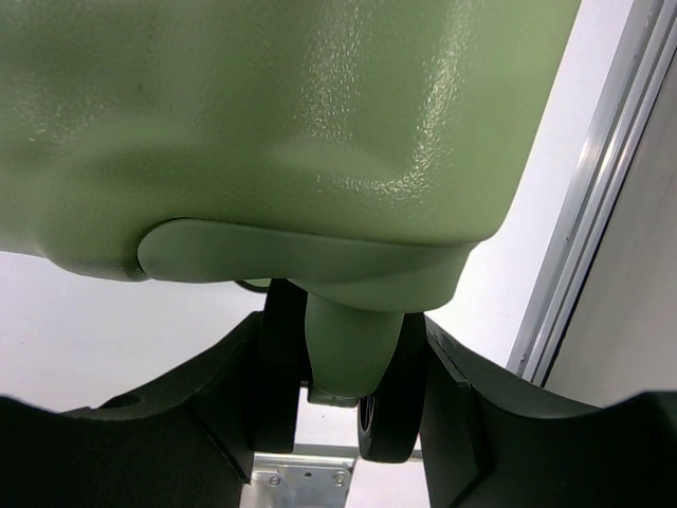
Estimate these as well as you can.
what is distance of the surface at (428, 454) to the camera 4.6 inches
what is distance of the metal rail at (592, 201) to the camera 13.9 inches
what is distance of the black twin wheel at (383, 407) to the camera 4.3 inches
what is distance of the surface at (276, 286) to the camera 4.5 inches
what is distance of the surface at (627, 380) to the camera 14.3 inches
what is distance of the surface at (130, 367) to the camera 13.3 inches
